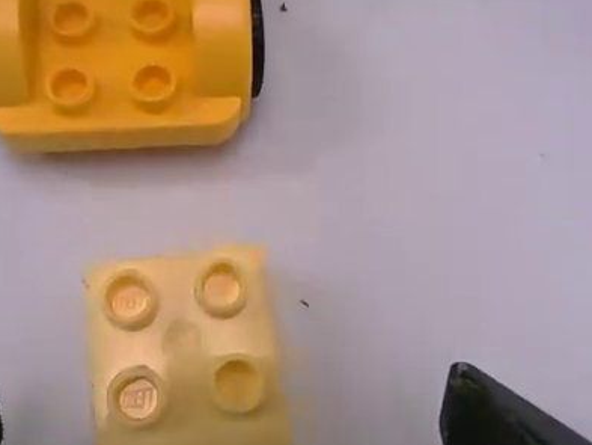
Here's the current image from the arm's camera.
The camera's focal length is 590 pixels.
Input: Say the depth of the two-by-two block. Give it in mm.
Output: roughly 98mm
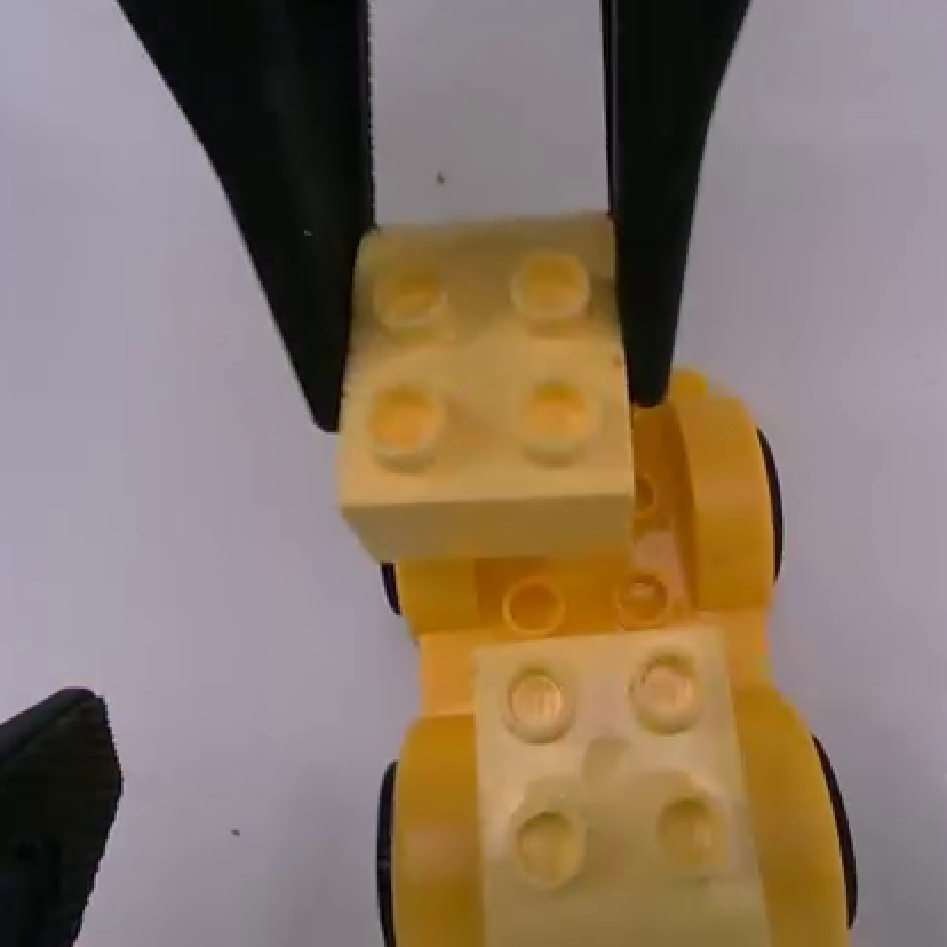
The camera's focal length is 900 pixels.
Input: Say the depth of the yellow block. Give it in mm.
Output: roughly 100mm
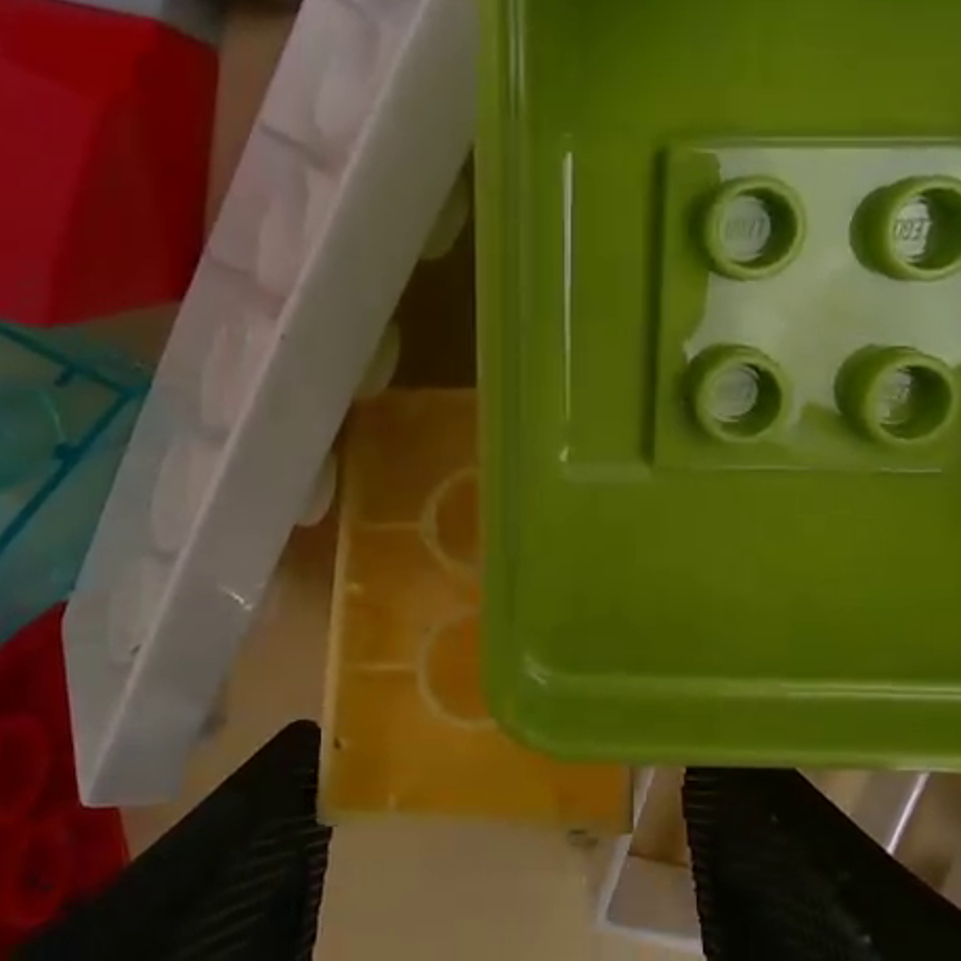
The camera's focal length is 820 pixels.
Input: Say the depth of the orange brick seen at [395, 678]. Give it in mm.
Output: roughly 86mm
